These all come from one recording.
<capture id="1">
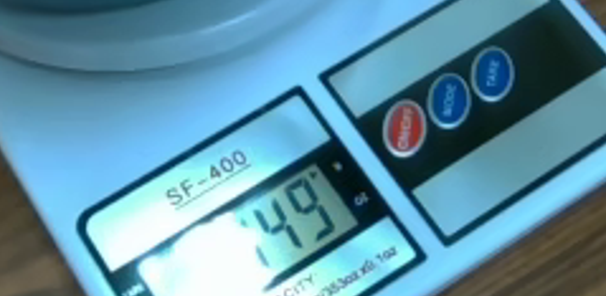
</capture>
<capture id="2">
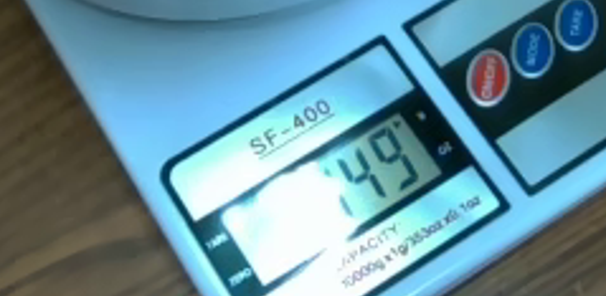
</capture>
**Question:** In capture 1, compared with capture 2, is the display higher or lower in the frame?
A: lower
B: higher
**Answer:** A

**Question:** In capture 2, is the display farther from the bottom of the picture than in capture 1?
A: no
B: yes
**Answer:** B

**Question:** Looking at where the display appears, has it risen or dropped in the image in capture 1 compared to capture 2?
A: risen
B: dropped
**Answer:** B

